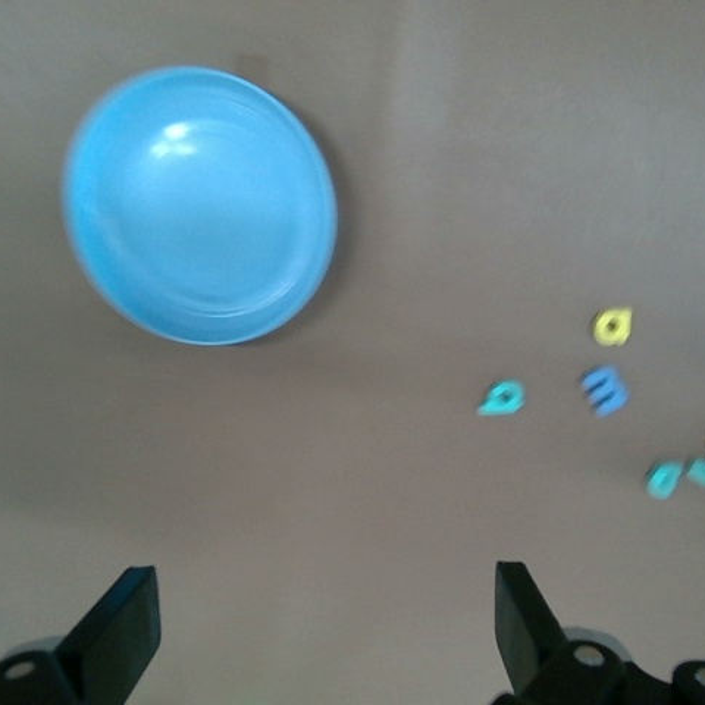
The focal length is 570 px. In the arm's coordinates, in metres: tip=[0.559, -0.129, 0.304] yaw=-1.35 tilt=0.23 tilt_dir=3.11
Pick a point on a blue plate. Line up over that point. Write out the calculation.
Blue plate: pixel (200, 197)
Going straight down, the gripper lands at: (375, 317)
Error right in the image: about -0.131 m
Error up in the image: about 0.096 m
Image right, in the arm's axes = (cos(yaw), sin(yaw)) = (cos(-1.35), sin(-1.35)) = (0.219, -0.976)
Image up, in the arm's axes = (-sin(yaw), cos(yaw)) = (0.976, 0.219)
Move = error right * image right + error up * image up = -0.131 * (0.219, -0.976) + 0.096 * (0.976, 0.219) = (0.065, 0.149) m
Goal = tip + move = (0.559, -0.129) + (0.065, 0.149) = (0.624, 0.020) m
Distance to move = sqrt(0.065^2 + 0.149^2) = 0.163 m
Already lined up (within 0.02 m)? 0.163 >= 0.02, so no
